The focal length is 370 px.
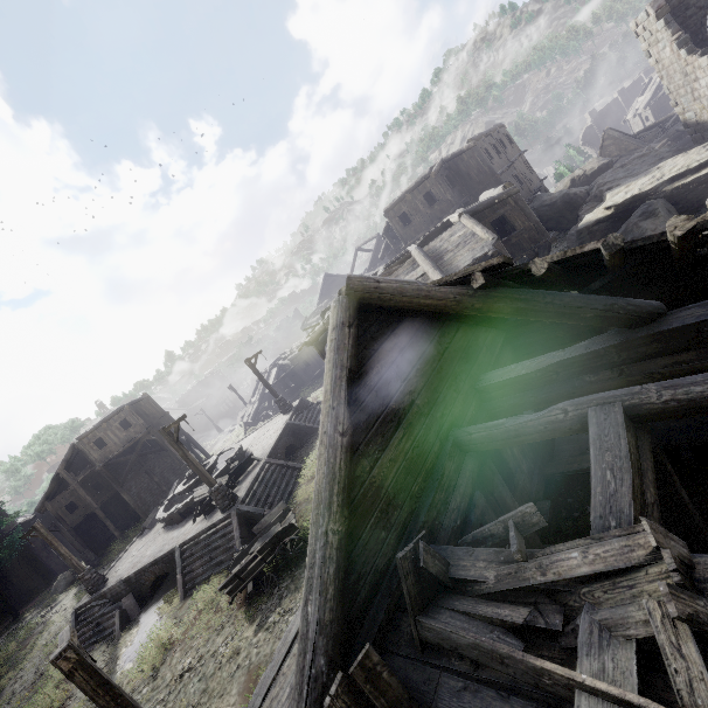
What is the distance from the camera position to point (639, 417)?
4.58 m

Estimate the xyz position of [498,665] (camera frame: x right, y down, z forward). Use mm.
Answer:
(1218, 2628, 3240)

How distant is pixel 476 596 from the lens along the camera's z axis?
3.96m

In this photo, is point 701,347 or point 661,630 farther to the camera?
point 701,347

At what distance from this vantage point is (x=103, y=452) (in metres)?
32.0

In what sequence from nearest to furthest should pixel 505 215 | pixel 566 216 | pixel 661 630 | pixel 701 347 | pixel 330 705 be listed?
pixel 661 630, pixel 330 705, pixel 701 347, pixel 505 215, pixel 566 216

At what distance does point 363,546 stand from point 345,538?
55 centimetres

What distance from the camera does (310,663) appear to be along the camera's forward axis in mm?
3698

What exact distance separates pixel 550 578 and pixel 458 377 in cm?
415

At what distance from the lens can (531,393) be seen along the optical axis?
689cm

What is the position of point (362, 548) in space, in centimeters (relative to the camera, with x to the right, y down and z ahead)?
(11, 241, 469)

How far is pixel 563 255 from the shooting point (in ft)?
16.7

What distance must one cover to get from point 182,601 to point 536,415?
17.4 m

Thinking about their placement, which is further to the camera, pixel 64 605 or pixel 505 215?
pixel 64 605

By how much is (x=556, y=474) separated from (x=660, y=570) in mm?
6359

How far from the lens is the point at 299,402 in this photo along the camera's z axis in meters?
27.1

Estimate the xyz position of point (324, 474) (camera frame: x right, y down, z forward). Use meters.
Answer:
(-0.36, 1.45, 4.53)

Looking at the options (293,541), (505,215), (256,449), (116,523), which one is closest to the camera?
(293,541)

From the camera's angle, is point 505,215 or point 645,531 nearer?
point 645,531

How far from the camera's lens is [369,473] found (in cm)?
514

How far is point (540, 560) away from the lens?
3582 mm

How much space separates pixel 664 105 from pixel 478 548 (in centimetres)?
7137

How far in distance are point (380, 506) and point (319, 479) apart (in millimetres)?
1066
